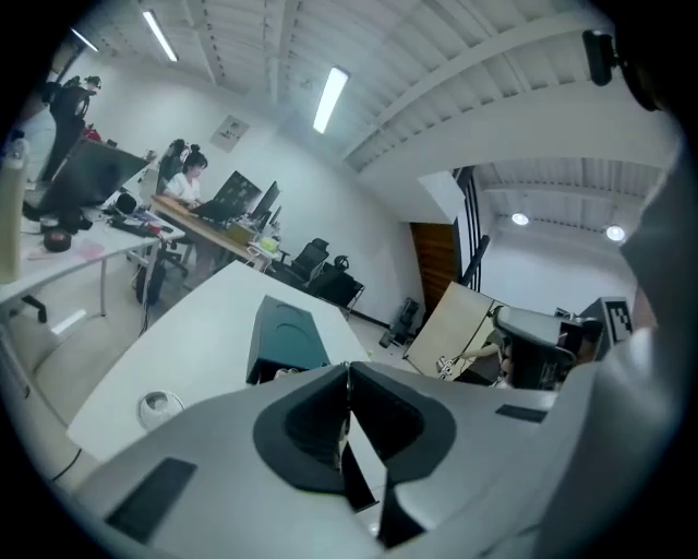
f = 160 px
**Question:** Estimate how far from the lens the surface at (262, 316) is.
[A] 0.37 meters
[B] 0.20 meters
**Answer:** [A] 0.37 meters

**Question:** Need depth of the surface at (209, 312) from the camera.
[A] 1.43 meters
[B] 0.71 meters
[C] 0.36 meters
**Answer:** [C] 0.36 meters

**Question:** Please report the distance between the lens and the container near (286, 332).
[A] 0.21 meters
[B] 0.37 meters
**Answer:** [B] 0.37 meters

